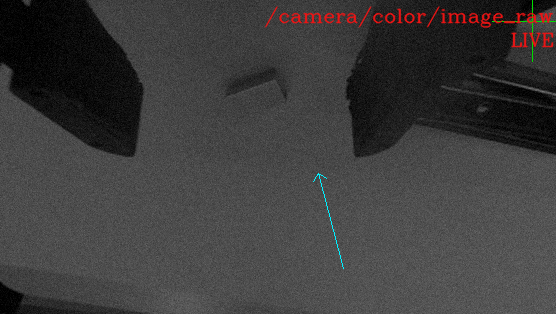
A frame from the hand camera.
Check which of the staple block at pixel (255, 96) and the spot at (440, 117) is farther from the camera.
the staple block at pixel (255, 96)
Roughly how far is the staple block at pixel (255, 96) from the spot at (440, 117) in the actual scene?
roughly 7 cm
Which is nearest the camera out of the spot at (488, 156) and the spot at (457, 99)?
the spot at (457, 99)
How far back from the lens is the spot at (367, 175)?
roughly 19 cm
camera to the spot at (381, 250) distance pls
roughly 23 cm
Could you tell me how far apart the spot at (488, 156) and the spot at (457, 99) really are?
roughly 9 cm
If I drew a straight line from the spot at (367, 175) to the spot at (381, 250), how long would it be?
roughly 7 cm
